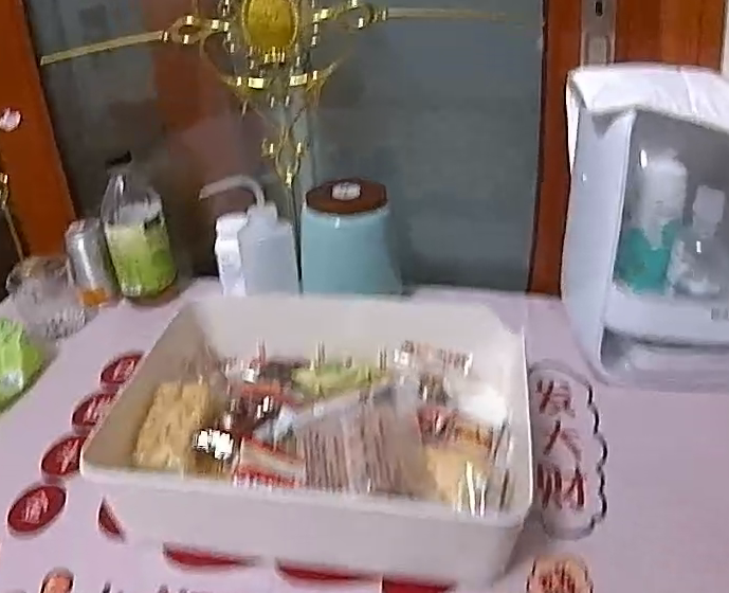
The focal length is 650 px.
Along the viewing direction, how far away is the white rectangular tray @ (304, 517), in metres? That's 0.396 metres.
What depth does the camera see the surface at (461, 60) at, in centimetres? It's roughly 68.9 centimetres from the lens.
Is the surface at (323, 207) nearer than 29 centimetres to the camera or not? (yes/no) no
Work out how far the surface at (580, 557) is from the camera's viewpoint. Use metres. I'd say 0.436 metres.
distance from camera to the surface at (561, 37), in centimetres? 64.3 centimetres.
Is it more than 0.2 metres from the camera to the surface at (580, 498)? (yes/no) yes
